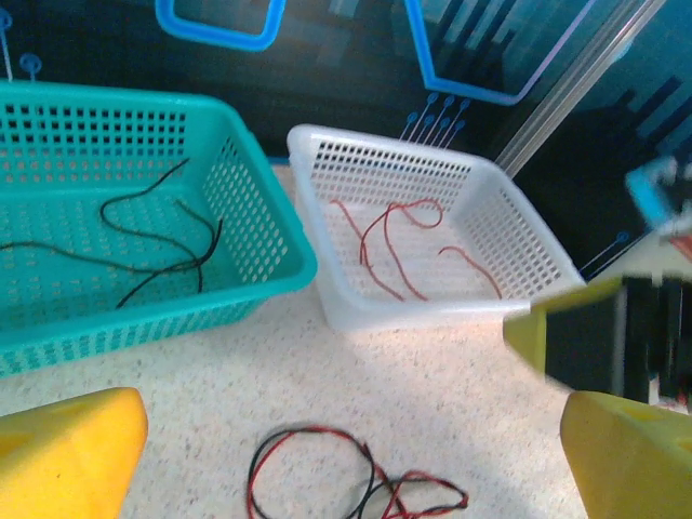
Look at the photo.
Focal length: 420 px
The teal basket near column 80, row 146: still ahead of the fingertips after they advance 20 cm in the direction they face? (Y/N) Y.
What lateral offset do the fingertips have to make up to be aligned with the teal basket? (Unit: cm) Maybe 27.2 cm to the left.
